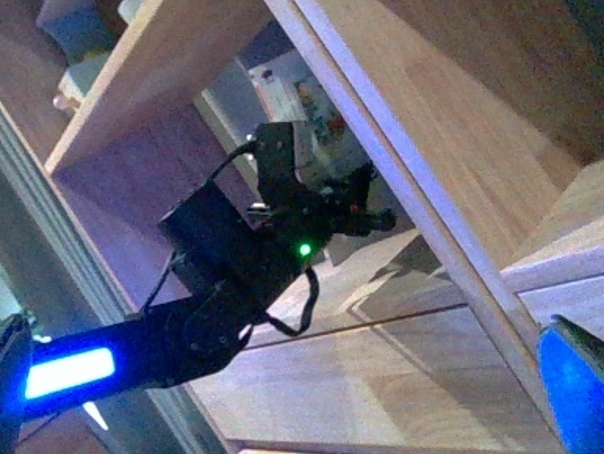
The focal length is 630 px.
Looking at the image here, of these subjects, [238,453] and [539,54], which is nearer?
[539,54]

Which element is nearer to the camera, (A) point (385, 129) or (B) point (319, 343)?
(A) point (385, 129)

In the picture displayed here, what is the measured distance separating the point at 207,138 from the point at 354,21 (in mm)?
636

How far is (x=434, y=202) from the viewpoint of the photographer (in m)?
0.440

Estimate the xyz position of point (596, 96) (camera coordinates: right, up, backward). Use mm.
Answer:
(268, 120, -596)

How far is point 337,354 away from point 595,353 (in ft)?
1.776

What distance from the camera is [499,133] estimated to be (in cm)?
48.6

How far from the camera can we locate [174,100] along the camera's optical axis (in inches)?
35.33

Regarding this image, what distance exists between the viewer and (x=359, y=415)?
2.167 ft

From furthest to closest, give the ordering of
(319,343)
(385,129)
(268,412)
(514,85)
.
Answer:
(268,412) > (319,343) > (514,85) > (385,129)

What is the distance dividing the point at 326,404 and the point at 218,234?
0.293 metres

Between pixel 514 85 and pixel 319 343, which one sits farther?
pixel 319 343

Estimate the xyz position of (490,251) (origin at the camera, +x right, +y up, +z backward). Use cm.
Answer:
(12.7, -1.6, -44.2)

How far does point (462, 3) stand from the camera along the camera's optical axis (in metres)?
0.505

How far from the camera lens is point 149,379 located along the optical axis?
44.3 cm

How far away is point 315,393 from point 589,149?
36.6 cm

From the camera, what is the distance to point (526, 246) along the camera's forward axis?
1.496 ft

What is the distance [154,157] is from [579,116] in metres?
0.618

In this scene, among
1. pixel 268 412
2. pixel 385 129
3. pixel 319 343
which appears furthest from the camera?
pixel 268 412

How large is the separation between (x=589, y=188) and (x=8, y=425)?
0.488 m

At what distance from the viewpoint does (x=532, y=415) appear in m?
0.497

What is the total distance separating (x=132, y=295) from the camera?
35.53 inches

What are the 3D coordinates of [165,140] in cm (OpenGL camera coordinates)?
(-22.0, 14.0, -98.0)
